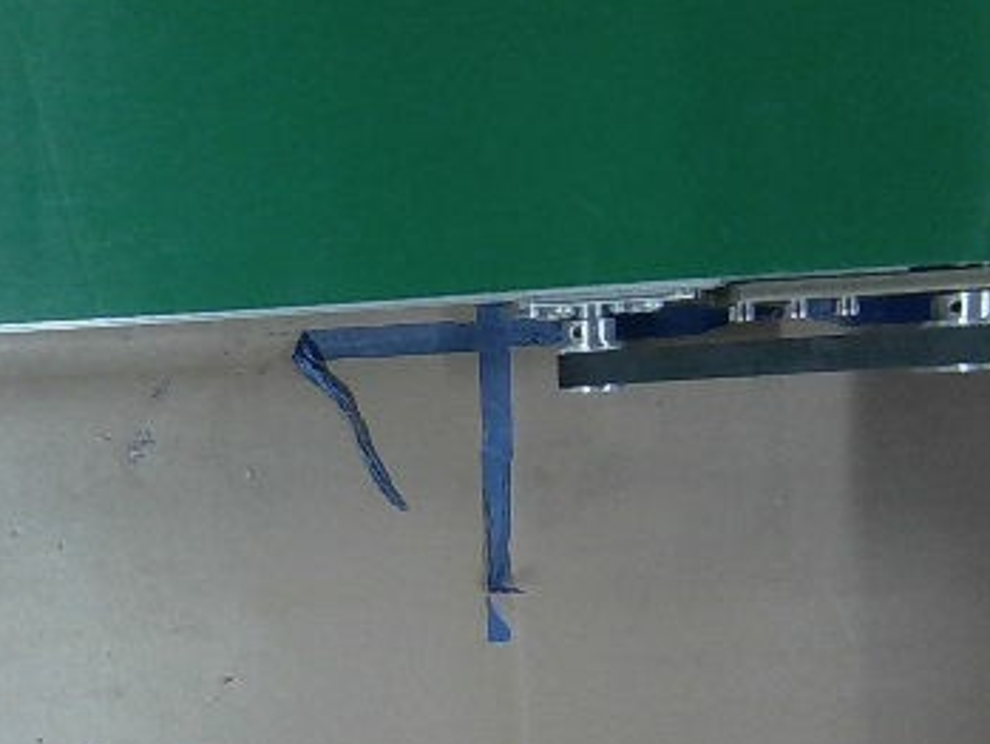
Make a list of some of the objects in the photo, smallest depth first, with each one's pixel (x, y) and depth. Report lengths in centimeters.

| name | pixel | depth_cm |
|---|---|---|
| blue tape | [495, 325] | 42.9 |
| blue tape | [407, 339] | 43.1 |
| blue tape | [307, 356] | 43.2 |

